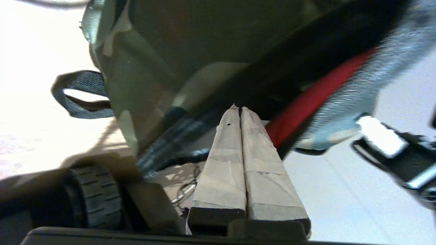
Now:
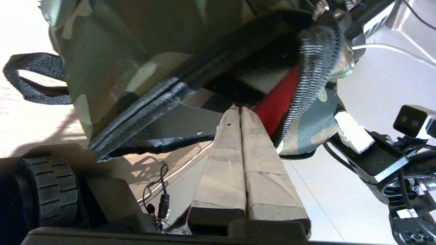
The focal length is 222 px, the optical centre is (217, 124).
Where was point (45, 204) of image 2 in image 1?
[92, 213]
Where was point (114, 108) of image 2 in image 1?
[160, 123]
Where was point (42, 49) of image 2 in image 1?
[84, 67]
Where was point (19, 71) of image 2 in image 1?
[65, 90]
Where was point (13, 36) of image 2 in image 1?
[58, 57]
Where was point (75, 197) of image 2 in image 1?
[118, 205]
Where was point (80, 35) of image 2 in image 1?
[121, 51]
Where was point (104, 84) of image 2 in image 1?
[148, 99]
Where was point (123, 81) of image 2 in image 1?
[168, 96]
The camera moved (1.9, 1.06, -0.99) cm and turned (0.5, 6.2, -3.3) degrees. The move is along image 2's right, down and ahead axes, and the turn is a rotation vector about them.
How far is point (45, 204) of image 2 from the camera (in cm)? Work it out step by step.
In image 1: (92, 213)
Lens distortion: small
Corrected for the turn = (92, 213) rotated by (-0.5, -6.2, 3.3) degrees = (52, 213)
Parallax in y = 213 − 204 = 9 px, too small to triangulate
Depth by eye ≈ 34.1 cm
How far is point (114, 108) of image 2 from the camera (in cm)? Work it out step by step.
In image 1: (160, 123)
Lens distortion: small
Corrected for the turn = (160, 123) rotated by (-0.5, -6.2, 3.3) degrees = (134, 121)
Parallax in x = 134 − 114 = 20 px
Pixels from centre = 134 − 217 = -83 px
Depth = (focal length × move right − pixels from centre × move ahead) ÷ parallax = (222 × 1.9 − (-83) × (-0.99)) ÷ 20 = (421.8 − 82.17) ÷ 20 = 339.63 ÷ 20 = 17.0 cm
